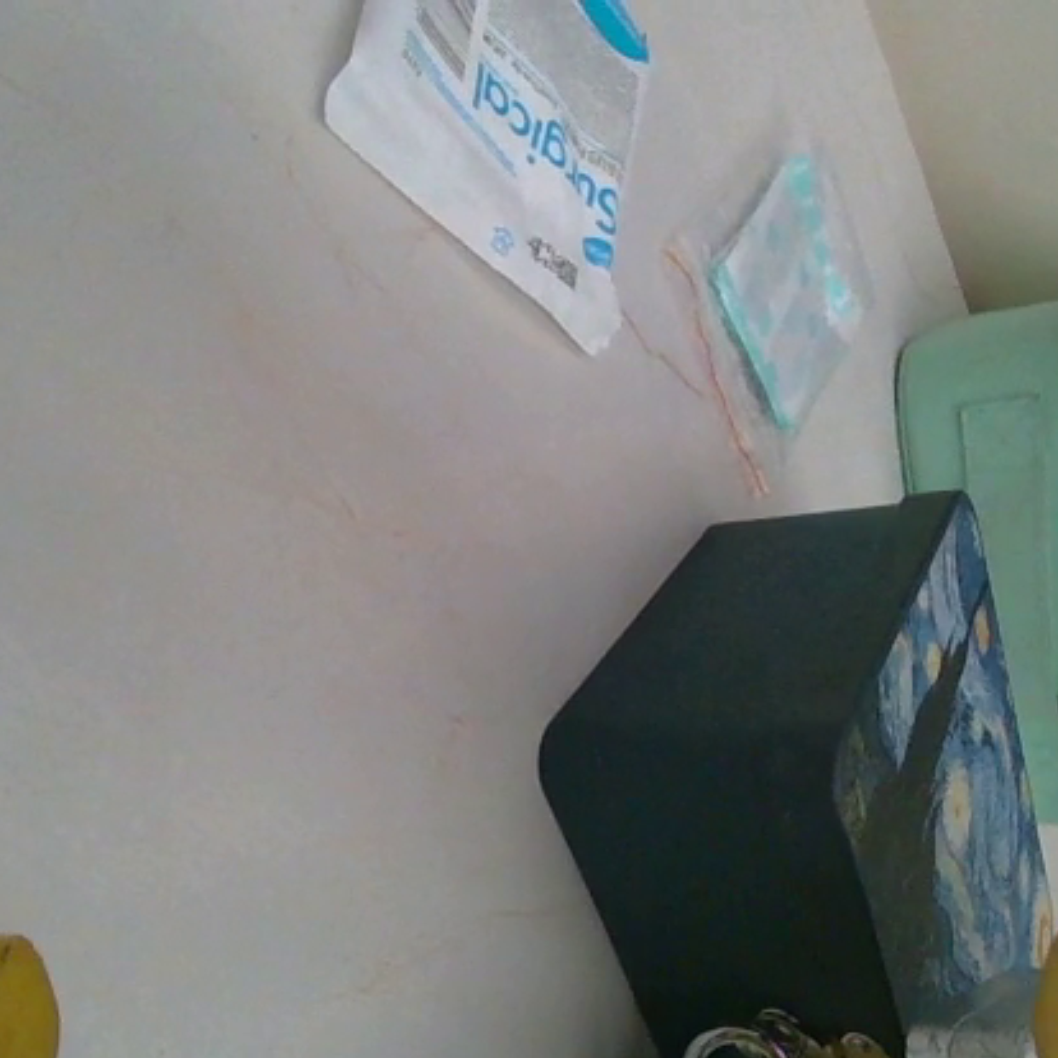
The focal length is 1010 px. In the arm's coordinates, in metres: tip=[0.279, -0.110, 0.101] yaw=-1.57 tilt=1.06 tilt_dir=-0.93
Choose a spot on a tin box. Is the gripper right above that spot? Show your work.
Tin box: pixel (783, 744)
Going straight down, the gripper lands at: (44, 893)
Offset right in the image ≈ 0.114 m
Offset up in the image ≈ 0.018 m
Image right, in the arm's axes = (cos(yaw), sin(yaw)) = (cos(-1.57), sin(-1.57)) = (0.001, -1.000)
Image up, in the arm's axes = (-sin(yaw), cos(yaw)) = (1.000, 0.001)
Move = offset right × image right + offset up × image up = 0.114 × (0.001, -1.000) + 0.018 × (1.000, 0.001) = (0.018, -0.114) m
Goal = tip + move = (0.279, -0.110) + (0.018, -0.114) = (0.297, -0.224) m
Distance to move = √(0.018² + (-0.114)²) = 0.115 m
Lined up (within 0.02 m)? 0.115 ≥ 0.02, so no
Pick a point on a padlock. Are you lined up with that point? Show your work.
Padlock: pixel (701, 1051)
Going straight down, the gripper lands at: (44, 893)
Offset right in the image ≈ 0.150 m
Offset up in the image ≈ -0.058 m
Image right, in the arm's axes = (cos(yaw), sin(yaw)) = (cos(-1.57), sin(-1.57)) = (0.001, -1.000)
Image up, in the arm's axes = (-sin(yaw), cos(yaw)) = (1.000, 0.001)
Move = offset right × image right + offset up × image up = 0.150 × (0.001, -1.000) + (-0.058) × (1.000, 0.001) = (-0.058, -0.150) m
Goal = tip + move = (0.279, -0.110) + (-0.058, -0.150) = (0.221, -0.260) m
Distance to move = √((-0.058)² + (-0.150)²) = 0.161 m
Lined up (within 0.02 m)? 0.161 ≥ 0.02, so no
